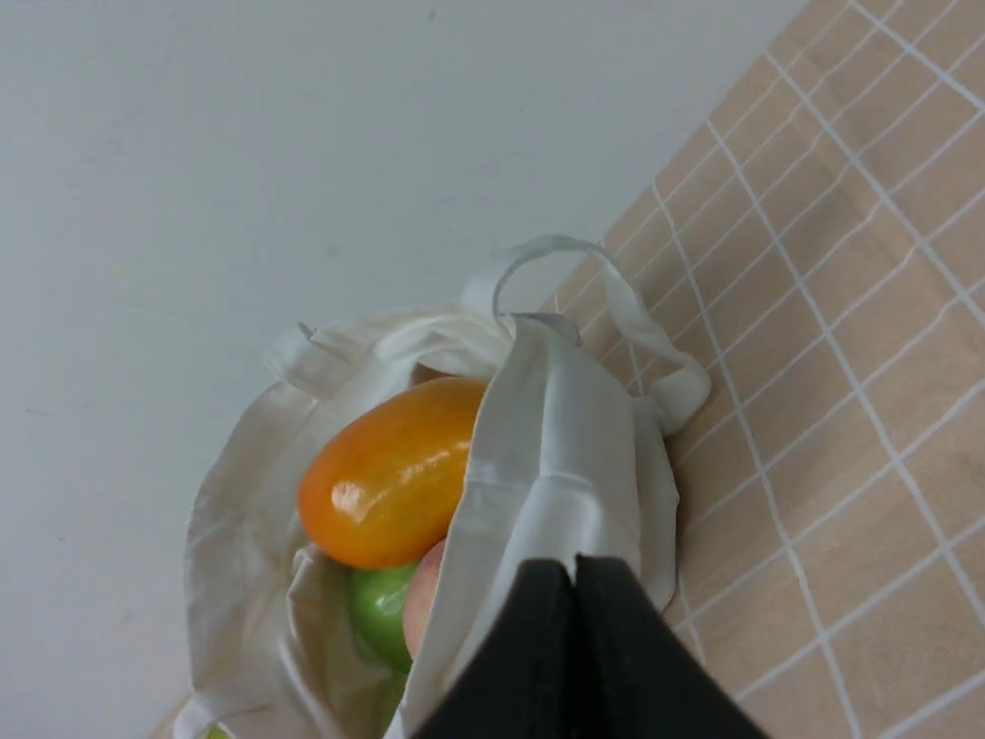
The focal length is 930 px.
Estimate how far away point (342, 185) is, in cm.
56.6
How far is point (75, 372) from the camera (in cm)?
61.0
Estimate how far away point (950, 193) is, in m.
0.38
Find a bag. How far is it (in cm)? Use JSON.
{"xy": [569, 491], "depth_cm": 33.3}
